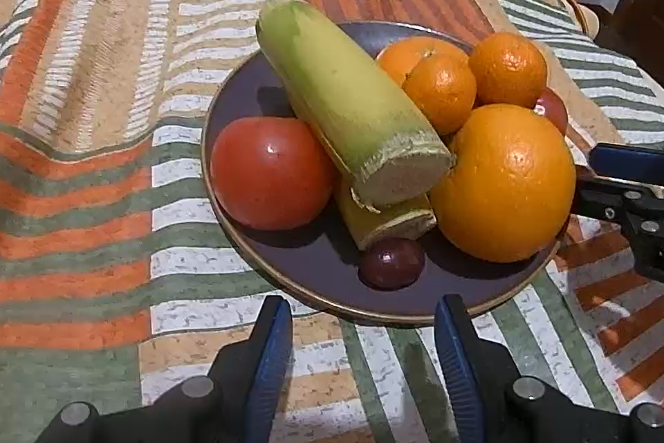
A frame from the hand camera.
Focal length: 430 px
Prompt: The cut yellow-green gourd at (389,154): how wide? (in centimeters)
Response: 3 centimeters

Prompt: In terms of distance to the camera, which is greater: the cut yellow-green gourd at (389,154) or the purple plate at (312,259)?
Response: the purple plate

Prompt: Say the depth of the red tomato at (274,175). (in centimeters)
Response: 15 centimeters

